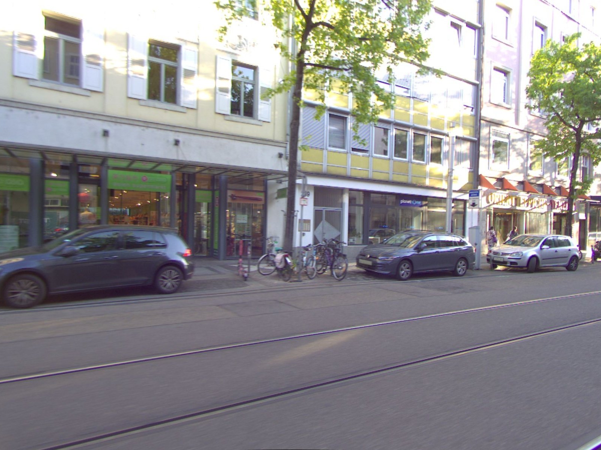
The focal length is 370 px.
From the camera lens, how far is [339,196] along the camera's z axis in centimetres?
1711

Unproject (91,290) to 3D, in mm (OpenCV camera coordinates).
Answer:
(-4533, 1369, 7916)

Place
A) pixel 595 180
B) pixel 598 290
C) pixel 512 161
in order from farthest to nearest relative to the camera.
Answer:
1. pixel 595 180
2. pixel 512 161
3. pixel 598 290

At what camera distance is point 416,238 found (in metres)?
12.0

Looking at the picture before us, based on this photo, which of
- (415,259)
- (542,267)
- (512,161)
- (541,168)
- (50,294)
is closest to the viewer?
(50,294)

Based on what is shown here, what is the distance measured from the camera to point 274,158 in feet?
48.8

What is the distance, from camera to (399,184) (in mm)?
18204

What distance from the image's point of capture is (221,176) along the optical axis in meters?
13.8

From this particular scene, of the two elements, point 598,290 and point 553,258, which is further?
point 553,258

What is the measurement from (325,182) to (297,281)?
6860 mm

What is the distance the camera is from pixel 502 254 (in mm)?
14804

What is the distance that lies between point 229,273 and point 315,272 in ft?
8.54

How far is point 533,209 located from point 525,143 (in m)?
4.37

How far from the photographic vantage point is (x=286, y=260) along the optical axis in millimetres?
9615

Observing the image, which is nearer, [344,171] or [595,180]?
[344,171]

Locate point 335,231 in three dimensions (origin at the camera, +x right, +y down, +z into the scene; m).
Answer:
(1.56, 0.26, 16.67)

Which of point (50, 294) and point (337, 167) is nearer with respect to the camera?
point (50, 294)

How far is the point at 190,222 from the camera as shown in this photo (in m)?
14.1

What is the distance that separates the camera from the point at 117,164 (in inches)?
479

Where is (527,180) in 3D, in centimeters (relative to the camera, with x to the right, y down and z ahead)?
(1501, -281, 2476)

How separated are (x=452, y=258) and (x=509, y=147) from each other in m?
14.6

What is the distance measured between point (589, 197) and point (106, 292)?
103ft

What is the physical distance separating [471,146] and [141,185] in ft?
59.1
